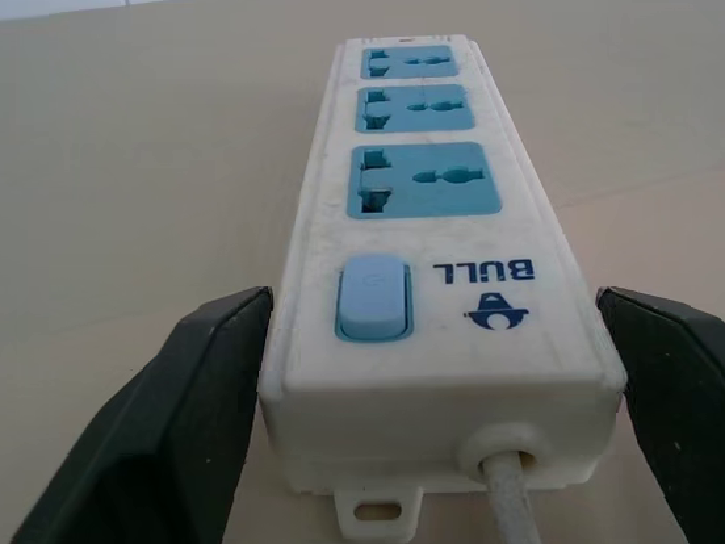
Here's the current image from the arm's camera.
[request] Which is more close to camera, the point at x=434, y=227 or the point at x=557, y=367?
A) the point at x=557, y=367 B) the point at x=434, y=227
[reply] A) the point at x=557, y=367
[request] Can you see whether the point at x=569, y=463 or the point at x=34, y=3 is farther from the camera?
A) the point at x=569, y=463 B) the point at x=34, y=3
[reply] B) the point at x=34, y=3
[request] How far away does the point at x=225, y=461 sit from the point where this was shot?
A) 247 mm B) 169 mm C) 79 mm D) 115 mm
[reply] C) 79 mm
[request] Is the point at x=683, y=331 less than 100 mm away from where the picture was taken?
A) No B) Yes
[reply] B) Yes
